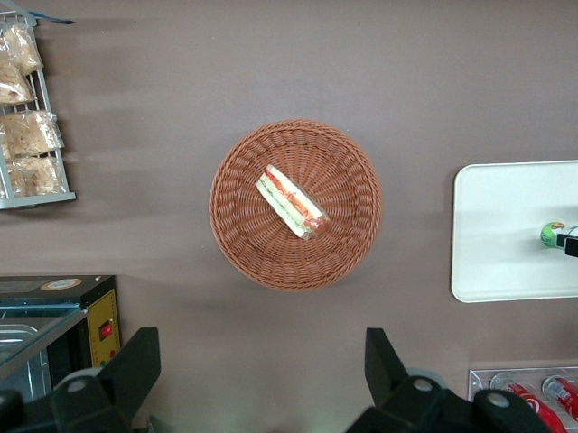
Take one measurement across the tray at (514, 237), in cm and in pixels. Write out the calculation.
Actual span ~ 25.4 cm
Edges: (514, 163), (514, 299)
Span in the image = 299 - 163 = 136 px
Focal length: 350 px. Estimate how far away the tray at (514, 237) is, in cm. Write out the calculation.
Depth = focal length * actual span / span in the image = 350 * 25.4 / 136 = 65.4 cm
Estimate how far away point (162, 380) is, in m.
0.709
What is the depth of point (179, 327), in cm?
65.6
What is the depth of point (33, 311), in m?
0.521
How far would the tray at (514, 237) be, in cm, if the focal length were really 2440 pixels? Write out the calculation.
Depth = focal length * actual span / span in the image = 2440 * 25.4 / 136 = 455.7 cm
